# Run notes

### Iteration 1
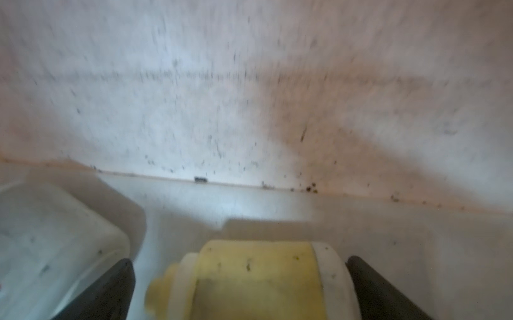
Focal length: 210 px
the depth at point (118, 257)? 12.3 cm
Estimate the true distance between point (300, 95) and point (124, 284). 11.6 cm
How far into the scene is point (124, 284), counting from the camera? 8.5 cm

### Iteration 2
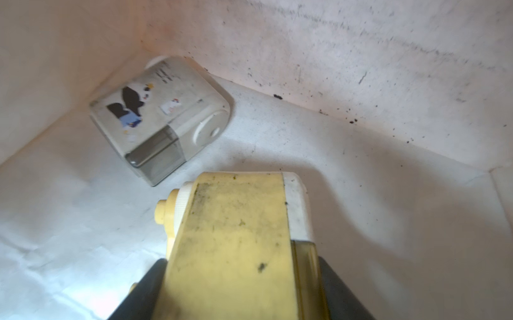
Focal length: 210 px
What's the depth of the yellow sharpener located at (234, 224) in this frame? 8.6 cm
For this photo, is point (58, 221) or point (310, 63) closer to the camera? point (58, 221)

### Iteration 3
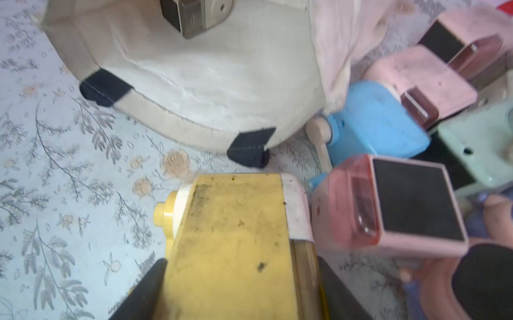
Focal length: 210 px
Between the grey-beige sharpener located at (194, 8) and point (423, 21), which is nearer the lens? the grey-beige sharpener located at (194, 8)
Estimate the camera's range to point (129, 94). 21.7 cm
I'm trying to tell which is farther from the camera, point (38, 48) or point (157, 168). point (38, 48)
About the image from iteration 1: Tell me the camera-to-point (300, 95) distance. 11.4 cm
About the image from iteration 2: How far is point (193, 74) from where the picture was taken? 15.8 cm

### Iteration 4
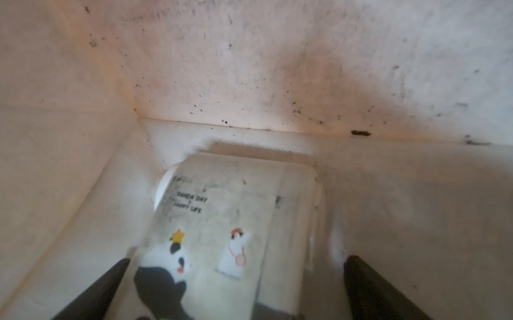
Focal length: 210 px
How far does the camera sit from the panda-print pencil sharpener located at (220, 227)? 8.5 cm
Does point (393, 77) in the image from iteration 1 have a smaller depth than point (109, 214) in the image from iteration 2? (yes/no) yes
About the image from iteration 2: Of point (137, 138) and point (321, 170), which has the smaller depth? point (137, 138)
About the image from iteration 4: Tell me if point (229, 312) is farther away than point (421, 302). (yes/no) no
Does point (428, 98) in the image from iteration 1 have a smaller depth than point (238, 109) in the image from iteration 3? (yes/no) yes
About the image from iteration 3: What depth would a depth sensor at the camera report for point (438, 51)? 26.9 cm
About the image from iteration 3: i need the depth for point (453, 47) 25.5 cm
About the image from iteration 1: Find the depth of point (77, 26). 9.2 cm
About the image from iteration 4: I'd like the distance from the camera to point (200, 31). 10.5 cm
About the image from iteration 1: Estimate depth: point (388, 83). 10.8 cm
